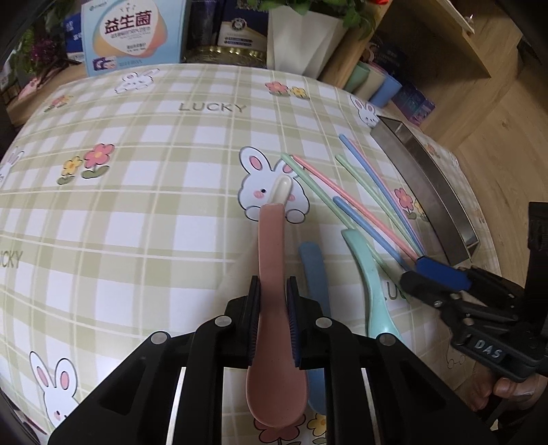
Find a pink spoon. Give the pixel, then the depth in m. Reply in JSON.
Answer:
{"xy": [273, 308], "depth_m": 0.114}

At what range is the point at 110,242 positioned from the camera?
5.52 inches

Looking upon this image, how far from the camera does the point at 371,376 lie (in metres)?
0.060

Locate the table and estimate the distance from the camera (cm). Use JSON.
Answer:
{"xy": [137, 206], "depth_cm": 16.1}

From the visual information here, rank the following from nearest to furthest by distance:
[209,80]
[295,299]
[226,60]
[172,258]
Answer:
1. [295,299]
2. [172,258]
3. [209,80]
4. [226,60]

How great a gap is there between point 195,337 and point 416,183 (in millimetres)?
349

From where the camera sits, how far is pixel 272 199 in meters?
0.201

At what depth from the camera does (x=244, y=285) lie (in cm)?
15.9

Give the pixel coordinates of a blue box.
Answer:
[134, 35]

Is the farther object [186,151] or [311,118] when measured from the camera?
[311,118]

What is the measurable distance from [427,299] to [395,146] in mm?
270

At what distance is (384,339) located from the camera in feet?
0.218

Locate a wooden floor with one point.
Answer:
[496,119]

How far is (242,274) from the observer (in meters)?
0.162

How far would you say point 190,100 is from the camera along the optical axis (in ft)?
0.800

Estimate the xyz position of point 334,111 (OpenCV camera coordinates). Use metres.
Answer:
(0.114, -0.213, 0.331)

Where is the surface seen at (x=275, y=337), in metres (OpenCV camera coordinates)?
(0.002, 0.063, 0.111)

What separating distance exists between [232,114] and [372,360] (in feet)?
0.950

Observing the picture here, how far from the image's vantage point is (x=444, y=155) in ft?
1.547

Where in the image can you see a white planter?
(300,41)

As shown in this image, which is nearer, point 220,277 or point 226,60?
point 220,277

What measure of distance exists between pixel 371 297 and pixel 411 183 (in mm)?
225
